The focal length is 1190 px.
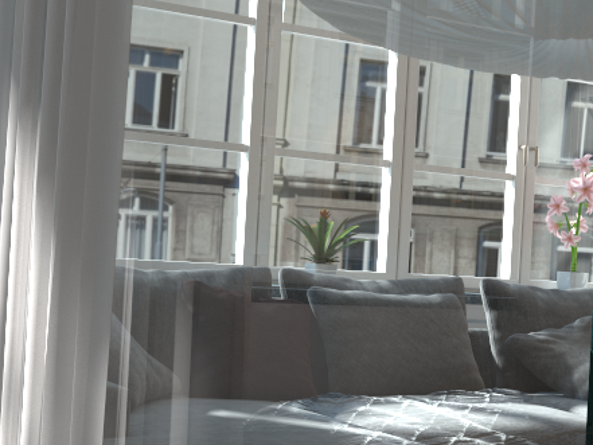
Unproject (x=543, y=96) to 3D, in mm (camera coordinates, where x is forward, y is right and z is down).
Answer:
(1085, 228, -117)

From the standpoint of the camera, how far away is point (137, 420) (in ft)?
6.67

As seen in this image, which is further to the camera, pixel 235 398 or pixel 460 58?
pixel 235 398

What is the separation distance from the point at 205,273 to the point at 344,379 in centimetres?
47

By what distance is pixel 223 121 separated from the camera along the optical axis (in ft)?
5.82

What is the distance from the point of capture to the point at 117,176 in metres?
1.95

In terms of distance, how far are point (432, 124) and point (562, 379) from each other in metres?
0.34

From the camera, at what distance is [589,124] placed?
1.02 meters

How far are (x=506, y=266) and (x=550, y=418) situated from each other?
0.51ft

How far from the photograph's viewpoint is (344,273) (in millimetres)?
1410

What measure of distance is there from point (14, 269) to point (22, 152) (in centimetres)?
22

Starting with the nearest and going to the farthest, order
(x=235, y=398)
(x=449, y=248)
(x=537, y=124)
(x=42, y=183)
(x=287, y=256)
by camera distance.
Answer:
(x=537, y=124), (x=449, y=248), (x=287, y=256), (x=235, y=398), (x=42, y=183)

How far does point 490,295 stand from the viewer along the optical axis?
3.74 feet

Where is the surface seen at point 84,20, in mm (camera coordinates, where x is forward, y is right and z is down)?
(1962, -335, -321)

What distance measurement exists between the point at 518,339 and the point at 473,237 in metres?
0.13

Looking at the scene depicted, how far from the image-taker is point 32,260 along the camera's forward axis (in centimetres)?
219

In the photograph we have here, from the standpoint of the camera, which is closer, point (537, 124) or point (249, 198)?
point (537, 124)

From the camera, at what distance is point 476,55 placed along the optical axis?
1190 mm

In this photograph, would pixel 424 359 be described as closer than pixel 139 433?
Yes

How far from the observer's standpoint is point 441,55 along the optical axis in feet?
4.10

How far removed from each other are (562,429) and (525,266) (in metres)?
0.16

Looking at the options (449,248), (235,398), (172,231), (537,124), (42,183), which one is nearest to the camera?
(537,124)

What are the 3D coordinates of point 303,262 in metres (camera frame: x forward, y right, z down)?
(1.51, 0.01, 0.05)
